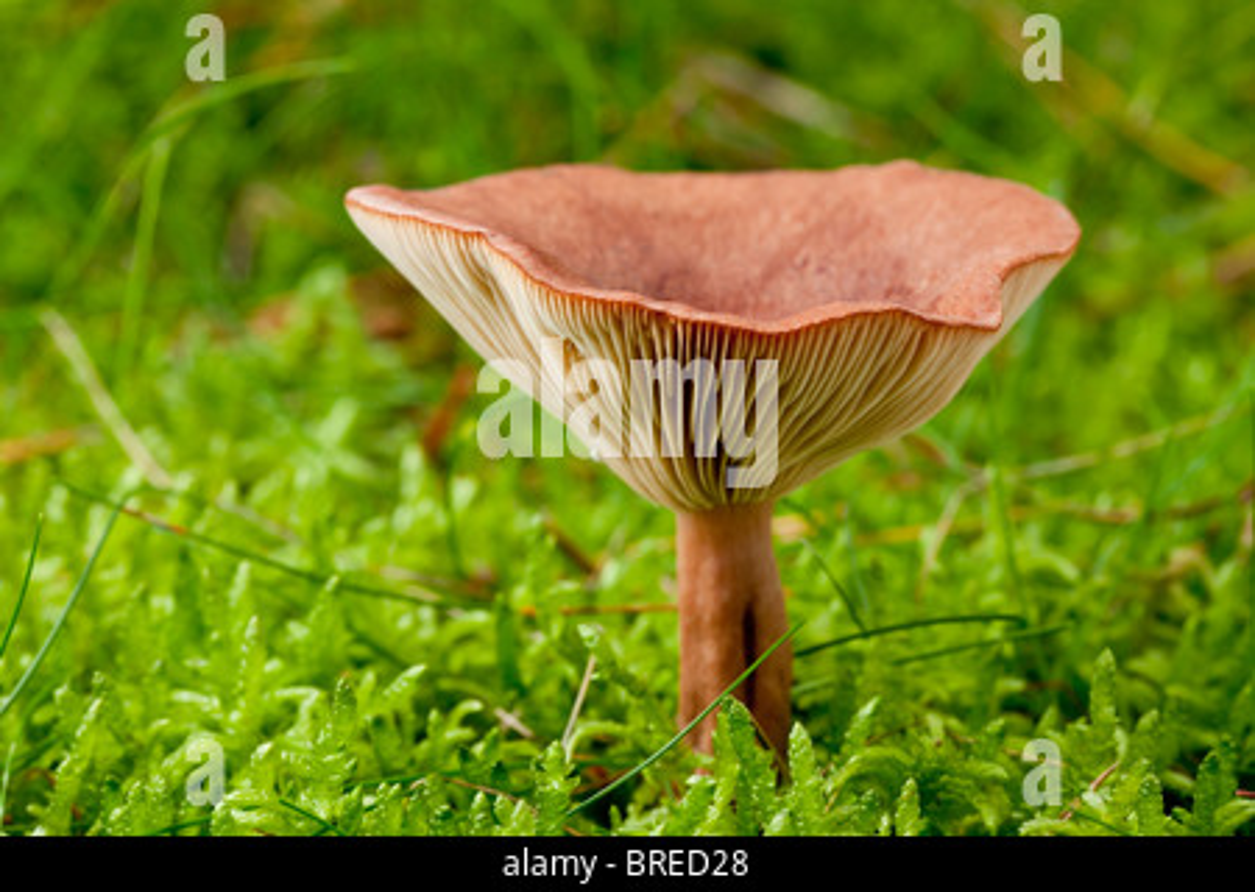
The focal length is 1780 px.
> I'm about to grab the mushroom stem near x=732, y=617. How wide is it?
0.9 cm
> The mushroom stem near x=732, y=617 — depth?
16.3 cm
